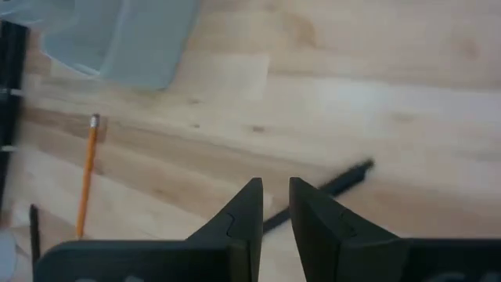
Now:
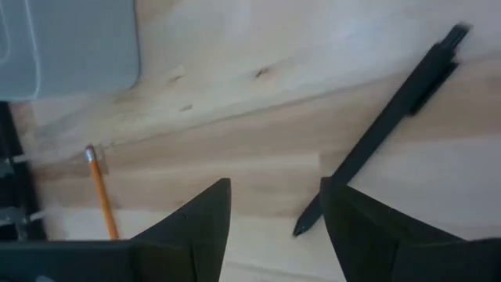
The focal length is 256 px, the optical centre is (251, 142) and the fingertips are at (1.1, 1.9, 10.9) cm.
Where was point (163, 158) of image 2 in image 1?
[159, 152]
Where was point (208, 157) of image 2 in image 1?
[195, 166]
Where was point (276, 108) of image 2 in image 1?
[258, 155]
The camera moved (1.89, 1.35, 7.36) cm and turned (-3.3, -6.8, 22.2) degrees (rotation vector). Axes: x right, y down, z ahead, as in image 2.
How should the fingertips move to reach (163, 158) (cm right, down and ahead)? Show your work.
Same point in image 1: (159, 152)
Lens distortion: small
With the camera's turn undone = (159, 152) rotated by (3.3, 6.8, -22.2) degrees = (199, 165)
Parallax in x = 199 - 163 = 36 px
Pixels from centre = 199 - 251 = -52 px
Depth = (focal length · move right - pixels from centre · move ahead) / parallax = (256 · 1.89 - (-52) · 7.36) / 36 = (483.84 - (-382.72)) / 36 = 866.56 / 36 = 24.1 cm
Right of the camera = (x - centre x) · depth / focal length = (163 - 251) · 24.1 / 256 = -8.3 cm
Down from the camera = (y - centre y) · depth / focal length = (158 - 142) · 24.1 / 256 = 1.5 cm
Offset = (right, down, depth) - fingertips = (-8.3, 1.5, 24.1) - (1.1, 1.9, 10.9) = (-9.4, -0.4, 13.2) cm
If I closed now, would that point be between the fingertips? no
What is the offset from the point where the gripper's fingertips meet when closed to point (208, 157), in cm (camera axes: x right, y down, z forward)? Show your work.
Same point in image 1: (195, 166)
Lens distortion: small
With the camera's turn undone = (195, 166) rotated by (3.3, 6.8, -22.2) degrees = (236, 164)
Parallax in x = 236 - 208 = 28 px
Pixels from centre = 236 - 251 = -15 px
Depth = (focal length · move right - pixels from centre · move ahead) / parallax = (256 · 1.89 - (-15) · 7.36) / 28 = (483.84 - (-110.4)) / 28 = 594.24 / 28 = 21.2 cm
Right of the camera = (x - centre x) · depth / focal length = (208 - 251) · 21.2 / 256 = -3.6 cm
Down from the camera = (y - centre y) · depth / focal length = (157 - 142) · 21.2 / 256 = 1.2 cm
Offset = (right, down, depth) - fingertips = (-3.6, 1.2, 21.2) - (1.1, 1.9, 10.9) = (-4.7, -0.7, 10.3) cm
If I closed now, would that point be between the fingertips? no
